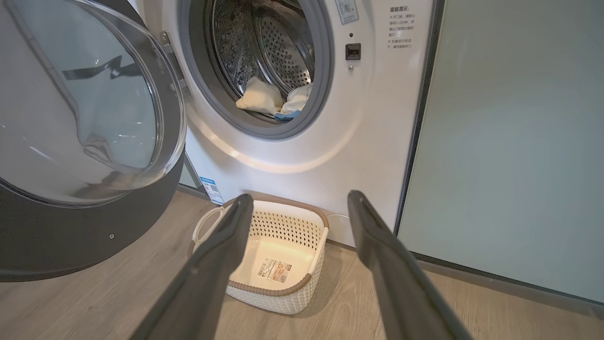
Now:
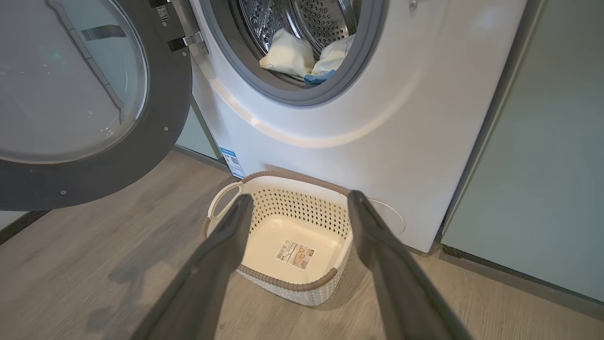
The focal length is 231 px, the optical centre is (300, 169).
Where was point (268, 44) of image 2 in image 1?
[242, 87]
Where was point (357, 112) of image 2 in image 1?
[319, 143]
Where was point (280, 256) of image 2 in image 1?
[261, 273]
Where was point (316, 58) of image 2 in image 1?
[284, 99]
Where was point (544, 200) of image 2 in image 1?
[461, 204]
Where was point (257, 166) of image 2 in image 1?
[237, 192]
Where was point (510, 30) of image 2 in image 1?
[413, 88]
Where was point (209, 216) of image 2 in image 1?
[194, 239]
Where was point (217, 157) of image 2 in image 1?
[196, 185]
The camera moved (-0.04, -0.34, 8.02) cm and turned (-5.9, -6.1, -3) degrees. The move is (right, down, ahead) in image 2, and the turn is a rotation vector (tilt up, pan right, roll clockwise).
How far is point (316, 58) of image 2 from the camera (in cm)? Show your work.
In image 1: (284, 99)
Lens distortion: small
Corrected for the turn = (284, 99) rotated by (5.9, 6.1, 3) degrees = (313, 72)
Shift in y = 72 - 58 = 14 px
Pixels from centre = 72 - 169 = -97 px
Depth = (focal length * move down - pixels from centre * move ahead) / shift = (231 * (-0.34) - (-97) * 8.02) / 14 = (-78.54 - (-777.94)) / 14 = 699.4 / 14 = 50.0 cm
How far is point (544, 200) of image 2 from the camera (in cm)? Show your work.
In image 1: (461, 204)
Lens distortion: too large to triangulate
Depth by eye: about 27.8 cm
